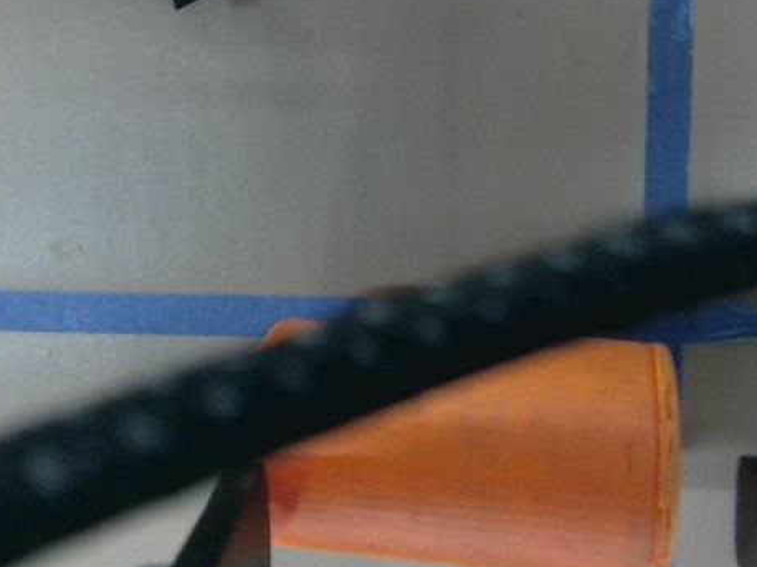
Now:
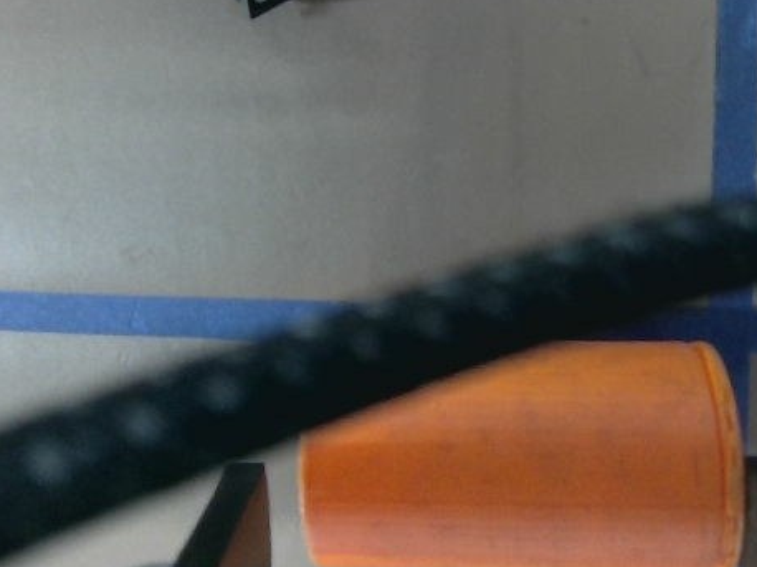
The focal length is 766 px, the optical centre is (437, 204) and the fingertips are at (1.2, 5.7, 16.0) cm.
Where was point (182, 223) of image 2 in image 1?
[112, 218]
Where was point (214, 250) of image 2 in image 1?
[145, 245]
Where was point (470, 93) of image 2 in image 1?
[403, 85]
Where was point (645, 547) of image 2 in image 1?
[576, 540]
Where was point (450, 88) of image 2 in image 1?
[383, 80]
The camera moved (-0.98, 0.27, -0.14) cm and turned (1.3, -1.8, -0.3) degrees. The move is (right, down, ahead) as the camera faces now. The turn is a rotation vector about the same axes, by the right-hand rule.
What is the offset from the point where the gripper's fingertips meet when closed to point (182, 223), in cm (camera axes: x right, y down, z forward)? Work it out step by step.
Match in image 1: (112, 218)
Lens distortion: small
Without the rotation = (112, 218) rotated by (-1.3, 1.8, 0.3) degrees = (140, 233)
Disparity in x = 140 - 182 = -42 px
Pixels from centre = 140 - 437 = -297 px
Depth = (focal length * move right - pixels from centre * move ahead) / disparity = (766 * (-0.98) - (-297) * (-0.14)) / (-42) = (-750.68 - 41.58) / (-42) = -792.26 / (-42) = 18.9 cm
Right of the camera = (x - centre x) * depth / focal length = (182 - 437) * 18.9 / 766 = -6.3 cm
Down from the camera = (y - centre y) * depth / focal length = (223 - 204) * 18.9 / 766 = 0.5 cm
Offset = (right, down, depth) - fingertips = (-6.3, 0.5, 18.9) - (1.2, 5.7, 16.0) = (-7.5, -5.2, 2.9) cm
Between the fingers? no
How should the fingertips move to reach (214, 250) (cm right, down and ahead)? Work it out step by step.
Match in image 1: (145, 245)
Lens distortion: small
Without the rotation = (145, 245) rotated by (-1.3, 1.8, 0.3) degrees = (172, 260)
Disparity in x = 172 - 214 = -42 px
Pixels from centre = 172 - 437 = -265 px
Depth = (focal length * move right - pixels from centre * move ahead) / disparity = (766 * (-0.98) - (-265) * (-0.14)) / (-42) = (-750.68 - 37.1) / (-42) = -787.78 / (-42) = 18.8 cm
Right of the camera = (x - centre x) * depth / focal length = (214 - 437) * 18.8 / 766 = -5.5 cm
Down from the camera = (y - centre y) * depth / focal length = (250 - 204) * 18.8 / 766 = 1.1 cm
Offset = (right, down, depth) - fingertips = (-5.5, 1.1, 18.8) - (1.2, 5.7, 16.0) = (-6.7, -4.6, 2.8) cm
Between the fingers? no
